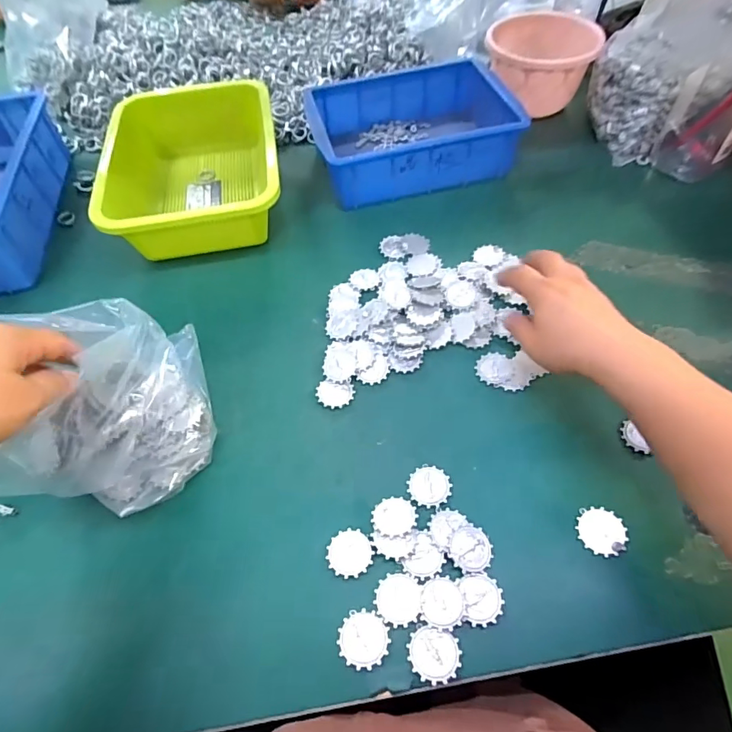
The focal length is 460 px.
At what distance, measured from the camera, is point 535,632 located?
0.307 metres

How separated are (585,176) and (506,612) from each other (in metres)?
0.516

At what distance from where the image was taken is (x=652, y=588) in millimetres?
321

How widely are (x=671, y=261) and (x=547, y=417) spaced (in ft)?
0.816

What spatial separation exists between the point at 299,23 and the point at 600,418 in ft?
2.764

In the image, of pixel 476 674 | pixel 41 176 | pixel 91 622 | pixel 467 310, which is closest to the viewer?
pixel 476 674

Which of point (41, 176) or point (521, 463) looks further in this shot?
point (41, 176)

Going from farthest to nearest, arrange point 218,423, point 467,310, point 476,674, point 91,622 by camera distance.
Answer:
point 467,310
point 218,423
point 91,622
point 476,674

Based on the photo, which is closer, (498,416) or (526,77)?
(498,416)

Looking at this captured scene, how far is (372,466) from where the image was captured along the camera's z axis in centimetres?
37.9

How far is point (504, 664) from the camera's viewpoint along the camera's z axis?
0.298m

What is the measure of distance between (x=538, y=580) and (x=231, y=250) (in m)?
0.451

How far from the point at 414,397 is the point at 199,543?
213 millimetres

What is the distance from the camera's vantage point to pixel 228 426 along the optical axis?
0.405 metres

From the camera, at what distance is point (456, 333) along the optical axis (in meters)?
0.441

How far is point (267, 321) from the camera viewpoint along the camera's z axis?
47.5 cm

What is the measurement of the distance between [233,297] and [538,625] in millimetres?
406

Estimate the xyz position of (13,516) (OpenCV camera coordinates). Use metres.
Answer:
(-0.283, 0.120, 0.368)

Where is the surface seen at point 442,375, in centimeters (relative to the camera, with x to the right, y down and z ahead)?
(7.1, 0.8, 42.4)

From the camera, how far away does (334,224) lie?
54.4 centimetres

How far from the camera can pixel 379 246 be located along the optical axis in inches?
20.45

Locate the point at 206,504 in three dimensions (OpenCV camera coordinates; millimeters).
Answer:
(-128, 112, 370)
